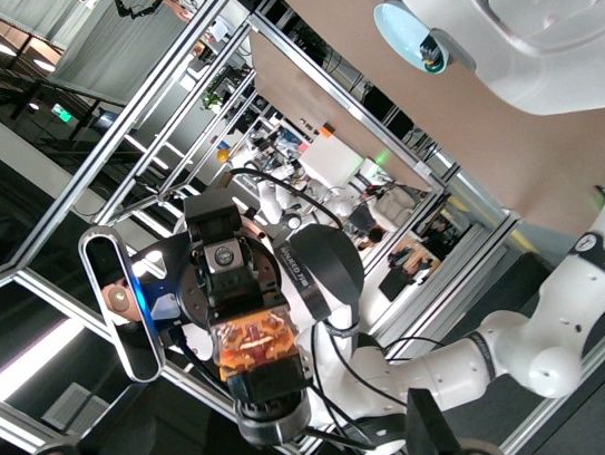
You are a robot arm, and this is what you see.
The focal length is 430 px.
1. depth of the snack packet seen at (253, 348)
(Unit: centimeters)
~20.7 cm
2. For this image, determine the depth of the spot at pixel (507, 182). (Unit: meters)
~1.221 m
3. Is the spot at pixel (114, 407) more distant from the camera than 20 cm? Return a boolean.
false
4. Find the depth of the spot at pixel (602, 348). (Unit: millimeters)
~1598 mm
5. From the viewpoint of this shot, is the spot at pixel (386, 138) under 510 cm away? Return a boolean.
true
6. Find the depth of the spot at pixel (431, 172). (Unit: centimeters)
~221.0 cm
